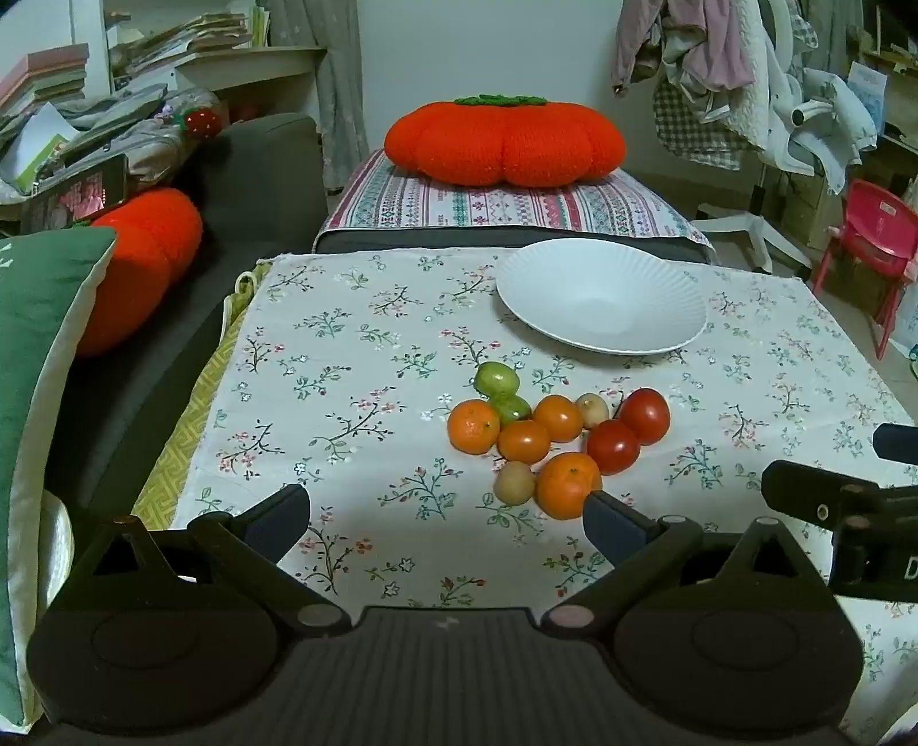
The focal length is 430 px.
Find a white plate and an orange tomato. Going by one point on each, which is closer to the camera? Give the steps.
White plate: pixel (591, 294), depth ≈ 44.2 cm
Orange tomato: pixel (568, 477), depth ≈ 24.8 cm
Comparison: 24.8 < 44.2
Closer to the camera: orange tomato
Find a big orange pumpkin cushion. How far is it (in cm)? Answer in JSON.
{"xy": [482, 141], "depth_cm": 47.9}
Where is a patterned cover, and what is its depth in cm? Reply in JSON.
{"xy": [384, 195], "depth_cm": 55.0}
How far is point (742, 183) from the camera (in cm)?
157.9
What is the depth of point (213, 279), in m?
0.438
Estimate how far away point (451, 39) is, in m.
1.402
